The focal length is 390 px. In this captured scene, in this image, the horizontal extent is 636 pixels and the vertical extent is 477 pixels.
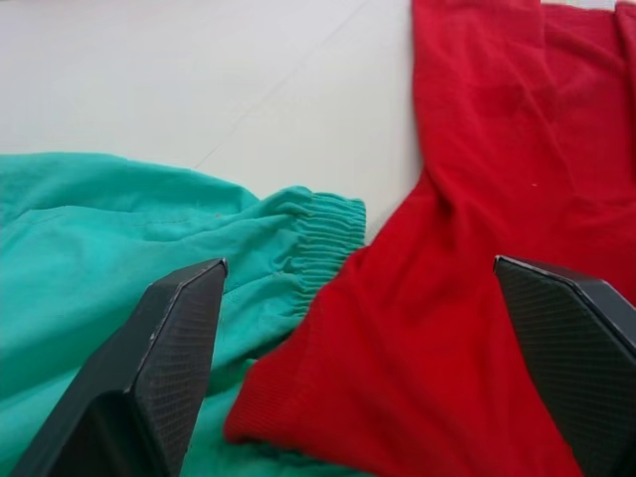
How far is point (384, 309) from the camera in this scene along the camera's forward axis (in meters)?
0.149

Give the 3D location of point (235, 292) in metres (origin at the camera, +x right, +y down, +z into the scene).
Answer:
(-0.035, 0.023, 0.163)

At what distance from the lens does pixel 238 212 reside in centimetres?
19.6

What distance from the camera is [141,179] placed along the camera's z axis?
206 millimetres

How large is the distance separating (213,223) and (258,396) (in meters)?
0.093

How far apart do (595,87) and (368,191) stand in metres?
0.198

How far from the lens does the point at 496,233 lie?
18.1 centimetres

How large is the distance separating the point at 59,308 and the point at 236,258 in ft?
0.224

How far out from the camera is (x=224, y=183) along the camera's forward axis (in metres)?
0.203

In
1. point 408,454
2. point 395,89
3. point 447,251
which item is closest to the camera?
point 408,454

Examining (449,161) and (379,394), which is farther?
(449,161)

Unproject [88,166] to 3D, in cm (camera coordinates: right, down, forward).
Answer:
(-12.4, -3.9, 21.0)

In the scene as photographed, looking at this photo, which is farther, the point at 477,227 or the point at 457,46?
the point at 457,46

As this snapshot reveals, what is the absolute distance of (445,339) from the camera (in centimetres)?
14.7

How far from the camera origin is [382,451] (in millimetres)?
114

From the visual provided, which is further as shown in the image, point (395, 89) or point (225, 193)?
point (395, 89)

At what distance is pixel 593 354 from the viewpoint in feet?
0.213

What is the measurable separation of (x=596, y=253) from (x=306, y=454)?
0.528 ft

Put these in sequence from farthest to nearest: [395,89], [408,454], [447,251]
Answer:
[395,89]
[447,251]
[408,454]

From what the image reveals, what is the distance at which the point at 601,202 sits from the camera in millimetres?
212

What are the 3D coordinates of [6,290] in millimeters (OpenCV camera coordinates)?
(-121, 20, 150)

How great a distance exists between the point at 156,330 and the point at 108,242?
0.412 feet

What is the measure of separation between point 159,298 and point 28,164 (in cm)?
19.8
